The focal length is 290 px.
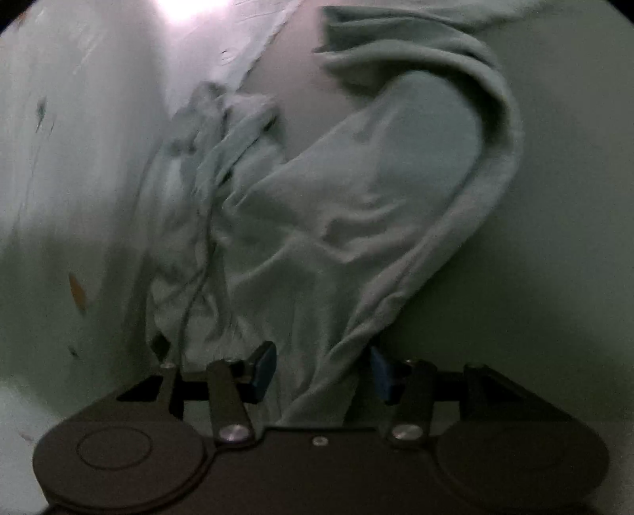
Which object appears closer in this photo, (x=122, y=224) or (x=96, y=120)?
(x=96, y=120)

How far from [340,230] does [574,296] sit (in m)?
0.12

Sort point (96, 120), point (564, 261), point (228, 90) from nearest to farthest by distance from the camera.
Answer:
point (564, 261), point (96, 120), point (228, 90)

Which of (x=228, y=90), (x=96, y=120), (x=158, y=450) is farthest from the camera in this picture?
(x=228, y=90)

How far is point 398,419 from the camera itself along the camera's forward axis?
61mm

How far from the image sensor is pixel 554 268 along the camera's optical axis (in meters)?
0.10

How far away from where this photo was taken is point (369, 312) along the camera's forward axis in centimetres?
13.9

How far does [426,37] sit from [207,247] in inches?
9.99

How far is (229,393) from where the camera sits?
0.07 metres

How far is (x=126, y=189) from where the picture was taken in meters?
0.34

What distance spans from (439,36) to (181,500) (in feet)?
0.84

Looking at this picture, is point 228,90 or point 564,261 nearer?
point 564,261

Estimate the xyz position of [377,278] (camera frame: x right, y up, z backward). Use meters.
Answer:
(0.027, -0.001, -0.143)

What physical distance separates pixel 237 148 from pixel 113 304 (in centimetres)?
33.7

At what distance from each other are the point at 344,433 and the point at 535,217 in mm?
129

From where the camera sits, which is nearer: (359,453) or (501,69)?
(359,453)

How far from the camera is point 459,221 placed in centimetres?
12.1

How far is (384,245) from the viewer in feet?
0.46

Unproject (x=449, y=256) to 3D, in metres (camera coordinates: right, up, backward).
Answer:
(0.059, 0.009, -0.129)

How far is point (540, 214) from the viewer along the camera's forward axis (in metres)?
0.11

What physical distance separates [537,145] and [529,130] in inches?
0.42

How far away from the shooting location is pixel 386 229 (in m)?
0.14

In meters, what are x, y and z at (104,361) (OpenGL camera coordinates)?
(-0.403, -0.158, -0.421)
